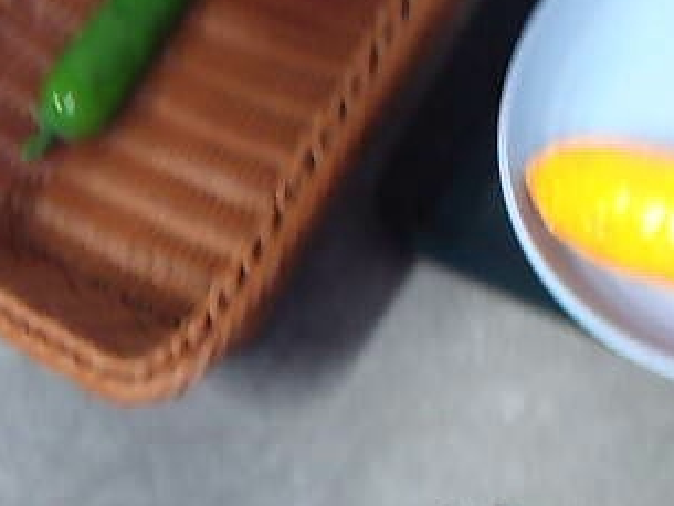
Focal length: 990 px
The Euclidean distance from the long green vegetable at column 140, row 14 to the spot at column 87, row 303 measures 133 mm.
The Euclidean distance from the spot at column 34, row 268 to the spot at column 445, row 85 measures 184 mm.
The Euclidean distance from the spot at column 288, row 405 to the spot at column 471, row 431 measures 75 mm.
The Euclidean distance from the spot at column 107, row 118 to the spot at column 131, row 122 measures 15 mm.
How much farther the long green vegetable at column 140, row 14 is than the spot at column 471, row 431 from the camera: 106 mm.
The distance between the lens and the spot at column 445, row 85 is 409 mm.
